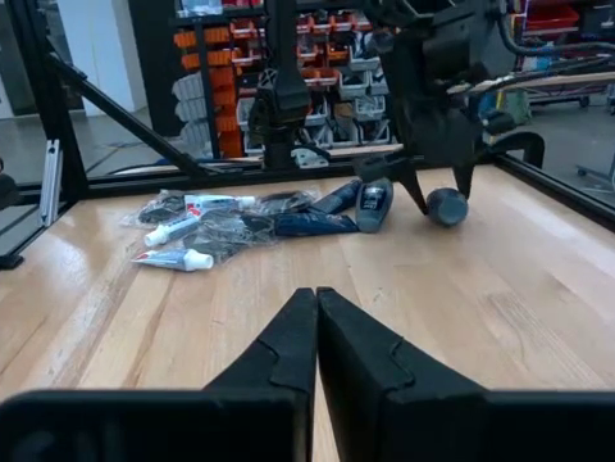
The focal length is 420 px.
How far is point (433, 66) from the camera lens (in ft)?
1.395

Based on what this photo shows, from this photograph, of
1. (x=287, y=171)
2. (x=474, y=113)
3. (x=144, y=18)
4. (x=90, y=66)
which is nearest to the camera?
(x=474, y=113)

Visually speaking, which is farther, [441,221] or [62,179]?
[62,179]

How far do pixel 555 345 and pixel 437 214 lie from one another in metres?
0.222

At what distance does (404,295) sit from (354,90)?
6.539ft

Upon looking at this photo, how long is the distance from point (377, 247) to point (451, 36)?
0.741ft

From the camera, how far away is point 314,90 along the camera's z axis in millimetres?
2241

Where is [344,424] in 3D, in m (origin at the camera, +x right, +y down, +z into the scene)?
(0.007, 0.037, 0.079)

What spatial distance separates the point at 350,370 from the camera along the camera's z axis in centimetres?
7.3

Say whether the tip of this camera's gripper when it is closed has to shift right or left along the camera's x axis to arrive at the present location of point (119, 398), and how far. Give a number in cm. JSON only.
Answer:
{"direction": "left", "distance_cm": 1.7}

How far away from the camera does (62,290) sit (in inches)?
16.79

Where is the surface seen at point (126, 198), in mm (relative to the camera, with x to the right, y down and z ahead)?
(-314, -56, 690)

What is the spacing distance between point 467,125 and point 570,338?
0.224m

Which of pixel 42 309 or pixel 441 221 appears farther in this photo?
pixel 441 221

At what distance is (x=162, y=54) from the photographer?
3693mm

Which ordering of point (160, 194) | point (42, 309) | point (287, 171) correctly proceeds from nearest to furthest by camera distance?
point (42, 309) → point (160, 194) → point (287, 171)

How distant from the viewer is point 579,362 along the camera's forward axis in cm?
30.9

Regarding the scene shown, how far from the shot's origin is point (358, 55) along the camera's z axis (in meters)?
2.164

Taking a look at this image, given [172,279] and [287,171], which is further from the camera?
[287,171]

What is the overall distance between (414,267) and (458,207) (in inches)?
4.90

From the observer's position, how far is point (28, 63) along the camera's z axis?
59.9cm

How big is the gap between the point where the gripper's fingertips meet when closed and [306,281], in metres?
0.317

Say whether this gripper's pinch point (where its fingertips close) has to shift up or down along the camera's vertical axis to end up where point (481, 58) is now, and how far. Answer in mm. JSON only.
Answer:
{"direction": "up", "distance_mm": 177}

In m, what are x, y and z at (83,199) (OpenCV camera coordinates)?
(-0.395, -0.055, 0.696)

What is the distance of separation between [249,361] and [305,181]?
652mm

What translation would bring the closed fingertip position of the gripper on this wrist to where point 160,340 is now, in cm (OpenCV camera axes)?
(-12.8, 7.6, 23.7)

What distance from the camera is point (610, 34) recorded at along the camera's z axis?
3434mm
